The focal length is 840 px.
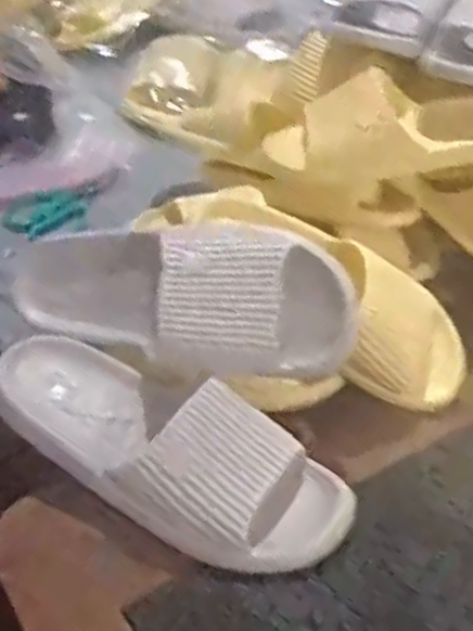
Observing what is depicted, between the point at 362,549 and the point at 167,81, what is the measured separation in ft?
2.261

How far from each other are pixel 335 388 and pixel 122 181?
45.7 cm

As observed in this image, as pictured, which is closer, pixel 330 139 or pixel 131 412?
pixel 131 412

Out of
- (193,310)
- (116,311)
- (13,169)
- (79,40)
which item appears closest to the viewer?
(193,310)

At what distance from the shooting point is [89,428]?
0.631m

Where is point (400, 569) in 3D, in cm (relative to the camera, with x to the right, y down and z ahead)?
(11.5, 17.9, 60.6)

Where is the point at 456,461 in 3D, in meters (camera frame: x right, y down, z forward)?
(0.177, 0.118, 0.696)

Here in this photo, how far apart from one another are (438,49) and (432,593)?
465 mm

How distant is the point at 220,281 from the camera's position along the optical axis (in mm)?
624

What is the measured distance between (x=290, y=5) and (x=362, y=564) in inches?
35.11

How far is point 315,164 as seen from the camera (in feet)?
2.537

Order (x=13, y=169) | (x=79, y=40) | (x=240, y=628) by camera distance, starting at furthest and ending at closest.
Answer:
(x=79, y=40), (x=13, y=169), (x=240, y=628)

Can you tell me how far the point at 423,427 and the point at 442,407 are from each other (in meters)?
0.024

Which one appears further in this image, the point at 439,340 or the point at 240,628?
the point at 439,340

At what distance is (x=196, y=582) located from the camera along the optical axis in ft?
1.899

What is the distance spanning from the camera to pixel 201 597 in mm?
571

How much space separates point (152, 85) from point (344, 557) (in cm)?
69.5

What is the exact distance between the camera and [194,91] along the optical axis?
3.610ft

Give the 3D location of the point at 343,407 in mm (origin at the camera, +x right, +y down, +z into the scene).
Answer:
(89, 76, 714)

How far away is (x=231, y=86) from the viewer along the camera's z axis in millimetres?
1037

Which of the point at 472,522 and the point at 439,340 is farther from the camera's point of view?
the point at 439,340

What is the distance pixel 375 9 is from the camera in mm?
825

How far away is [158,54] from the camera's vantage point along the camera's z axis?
1.099 meters
